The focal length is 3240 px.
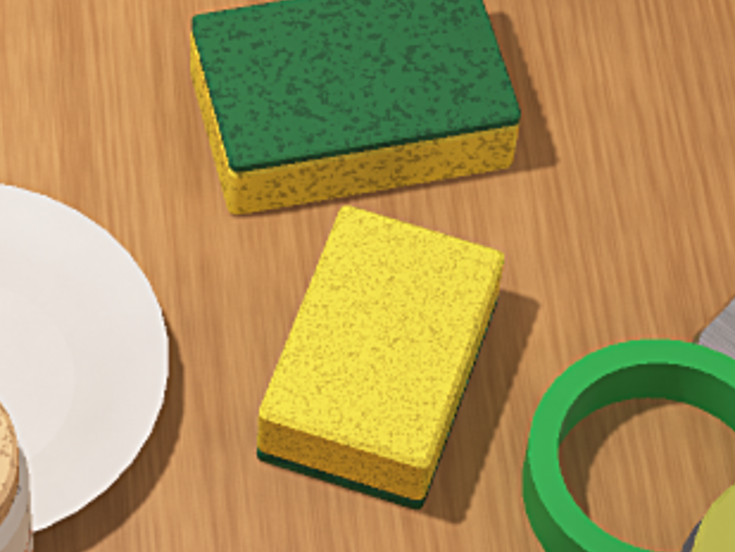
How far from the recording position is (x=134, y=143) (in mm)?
1216

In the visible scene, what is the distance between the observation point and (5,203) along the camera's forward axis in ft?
3.86

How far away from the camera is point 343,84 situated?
47.05 inches

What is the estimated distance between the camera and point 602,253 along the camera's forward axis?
3.943 feet

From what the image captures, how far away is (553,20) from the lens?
4.135 ft

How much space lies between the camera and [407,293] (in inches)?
45.21

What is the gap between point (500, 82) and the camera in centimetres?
120.0
